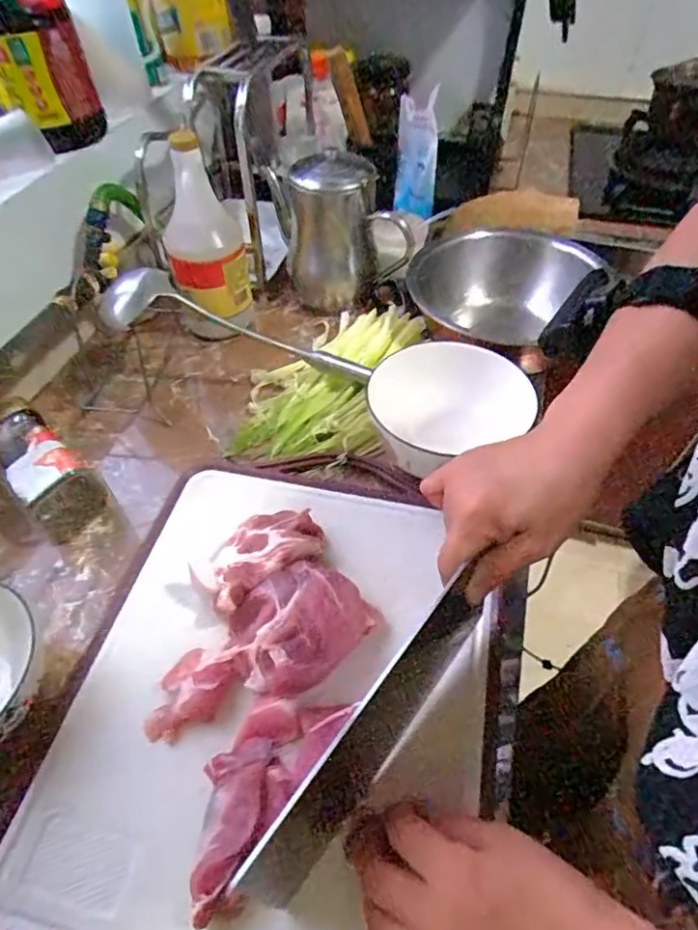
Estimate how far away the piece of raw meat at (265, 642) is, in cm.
40.4
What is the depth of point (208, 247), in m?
0.576
